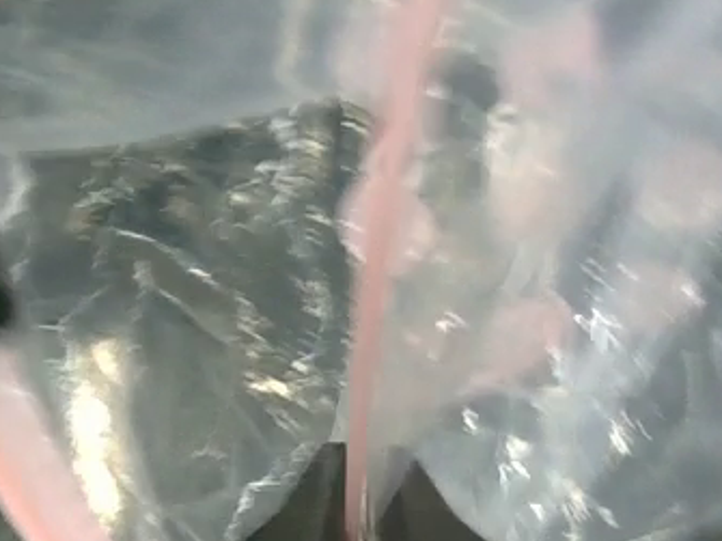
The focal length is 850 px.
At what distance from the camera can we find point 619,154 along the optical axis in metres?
0.267

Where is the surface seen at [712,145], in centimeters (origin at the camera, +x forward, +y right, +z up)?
(26.5, 10.9, 3.9)

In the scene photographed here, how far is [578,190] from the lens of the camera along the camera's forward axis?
26.8 centimetres

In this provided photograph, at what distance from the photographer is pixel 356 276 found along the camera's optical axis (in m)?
0.271

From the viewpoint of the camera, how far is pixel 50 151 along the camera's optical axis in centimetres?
27.3

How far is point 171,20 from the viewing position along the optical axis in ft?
0.881

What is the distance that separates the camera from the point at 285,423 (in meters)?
0.276

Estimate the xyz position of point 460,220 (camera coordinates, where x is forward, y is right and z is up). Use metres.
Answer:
(0.270, 0.031, 0.015)

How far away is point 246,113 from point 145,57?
36mm

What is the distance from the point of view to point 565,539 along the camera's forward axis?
27.4 cm

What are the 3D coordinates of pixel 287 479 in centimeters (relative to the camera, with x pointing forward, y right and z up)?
(27.8, -2.4, -7.0)

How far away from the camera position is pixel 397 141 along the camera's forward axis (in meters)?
0.269

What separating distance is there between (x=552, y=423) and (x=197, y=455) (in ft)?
0.388

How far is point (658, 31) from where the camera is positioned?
264 mm

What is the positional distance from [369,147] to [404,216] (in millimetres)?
24

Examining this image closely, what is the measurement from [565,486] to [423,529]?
0.603 feet

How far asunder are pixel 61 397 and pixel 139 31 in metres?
0.120

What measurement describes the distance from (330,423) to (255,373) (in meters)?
0.030
